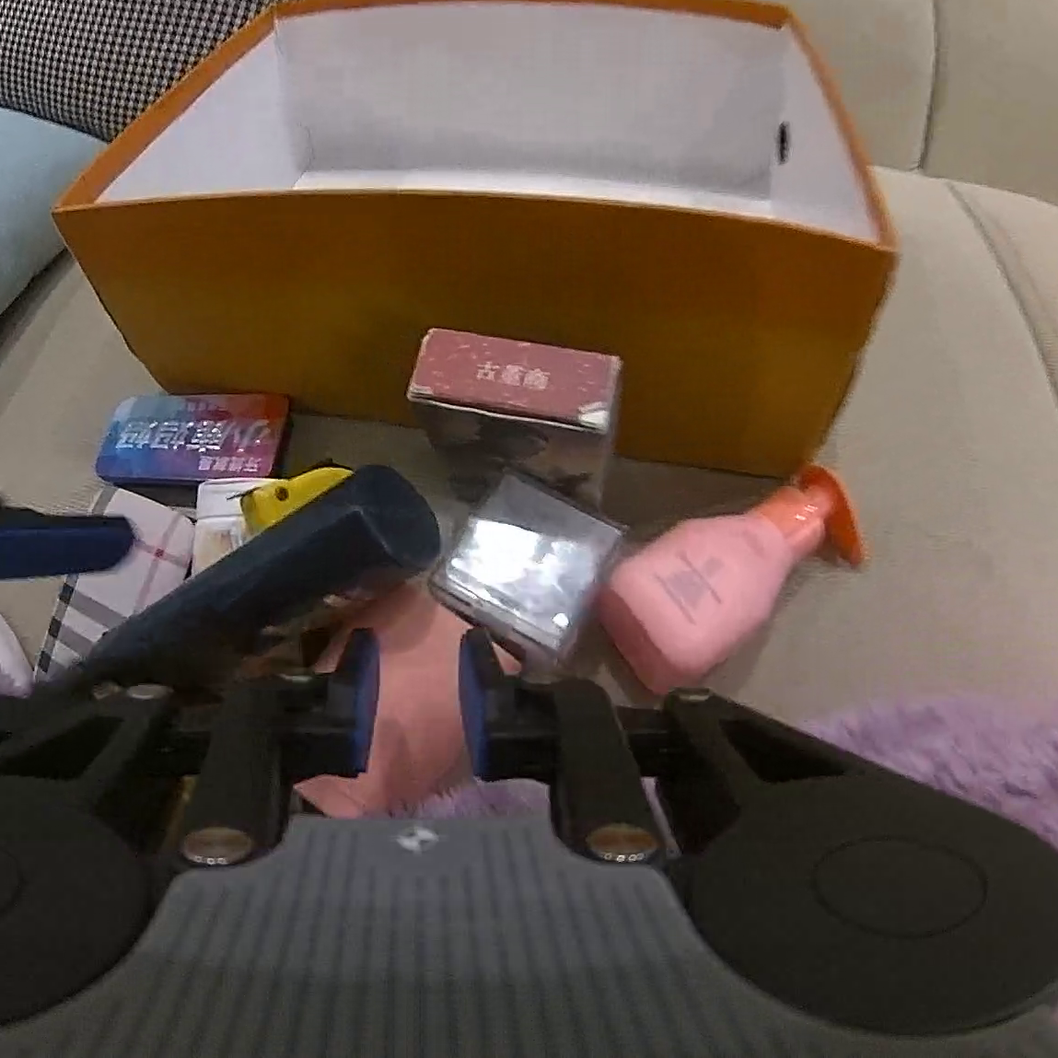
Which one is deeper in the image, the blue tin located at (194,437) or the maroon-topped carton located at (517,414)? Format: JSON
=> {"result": "blue tin"}
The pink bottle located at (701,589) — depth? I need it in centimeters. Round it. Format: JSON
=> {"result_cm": 18}
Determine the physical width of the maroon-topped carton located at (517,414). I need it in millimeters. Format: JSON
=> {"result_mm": 54}
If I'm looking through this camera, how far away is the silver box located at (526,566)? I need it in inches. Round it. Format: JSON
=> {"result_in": 8}
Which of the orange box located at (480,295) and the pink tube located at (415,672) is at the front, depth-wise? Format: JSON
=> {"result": "pink tube"}
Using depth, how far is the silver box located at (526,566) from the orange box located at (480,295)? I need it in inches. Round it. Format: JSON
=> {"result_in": 3}
